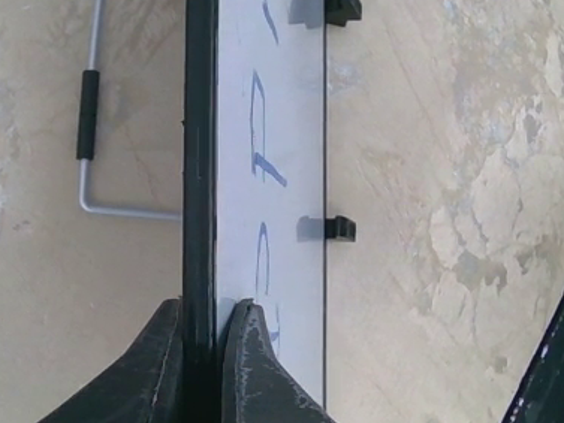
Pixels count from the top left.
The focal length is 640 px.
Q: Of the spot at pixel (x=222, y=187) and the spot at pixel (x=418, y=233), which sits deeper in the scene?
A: the spot at pixel (x=418, y=233)
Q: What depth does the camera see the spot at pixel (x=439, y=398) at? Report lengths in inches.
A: roughly 18.2 in
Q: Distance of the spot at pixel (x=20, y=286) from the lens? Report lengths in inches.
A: roughly 13.9 in
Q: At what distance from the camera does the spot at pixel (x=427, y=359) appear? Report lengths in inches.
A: roughly 18.1 in
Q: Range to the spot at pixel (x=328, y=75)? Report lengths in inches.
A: roughly 17.5 in
